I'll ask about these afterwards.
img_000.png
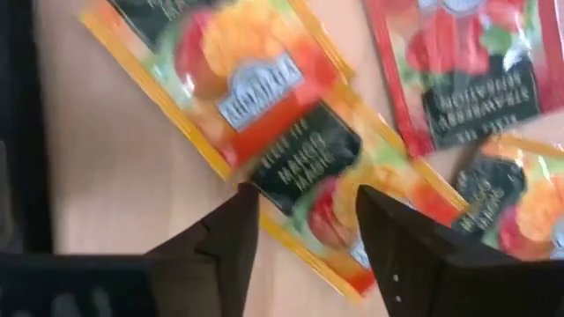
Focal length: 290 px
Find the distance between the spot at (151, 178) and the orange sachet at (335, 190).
The spot at (151, 178) and the orange sachet at (335, 190) sit about 7.5cm from each other.
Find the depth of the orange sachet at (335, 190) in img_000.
The camera depth at the orange sachet at (335, 190) in img_000 is 11.3cm.
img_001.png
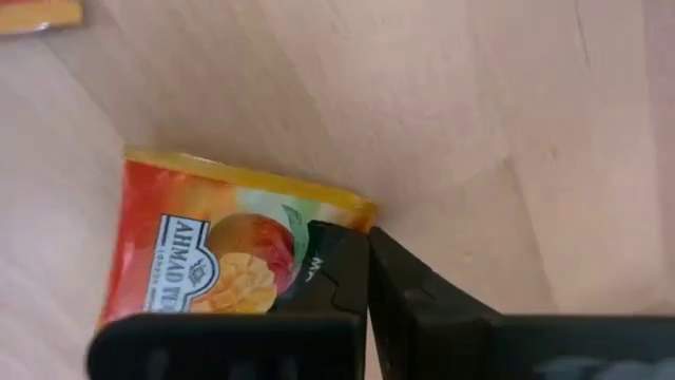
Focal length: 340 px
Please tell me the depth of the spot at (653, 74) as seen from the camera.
In camera coordinates, the spot at (653, 74) has a depth of 10.7cm.
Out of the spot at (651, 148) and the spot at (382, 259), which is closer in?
Of the spot at (651, 148) and the spot at (382, 259), the one in front from the camera's view is the spot at (382, 259).
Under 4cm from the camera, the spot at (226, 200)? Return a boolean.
False
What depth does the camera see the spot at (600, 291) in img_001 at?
The estimated depth of the spot at (600, 291) in img_001 from the camera is 14.2cm.
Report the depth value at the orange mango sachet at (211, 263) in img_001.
The orange mango sachet at (211, 263) in img_001 has a depth from the camera of 9.5cm.
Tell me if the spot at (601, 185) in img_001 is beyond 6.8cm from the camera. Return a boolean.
True
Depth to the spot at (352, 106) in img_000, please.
Relative to the camera, the spot at (352, 106) in img_000 sits at a depth of 10.9cm.
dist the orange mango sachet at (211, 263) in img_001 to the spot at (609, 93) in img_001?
The orange mango sachet at (211, 263) in img_001 and the spot at (609, 93) in img_001 sit about 13.1cm from each other.
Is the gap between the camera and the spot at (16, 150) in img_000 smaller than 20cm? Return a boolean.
True
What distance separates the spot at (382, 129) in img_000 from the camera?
From where the picture was taken, the spot at (382, 129) in img_000 is about 11.3cm away.
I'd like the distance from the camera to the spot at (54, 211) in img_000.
The depth of the spot at (54, 211) in img_000 is 11.9cm.
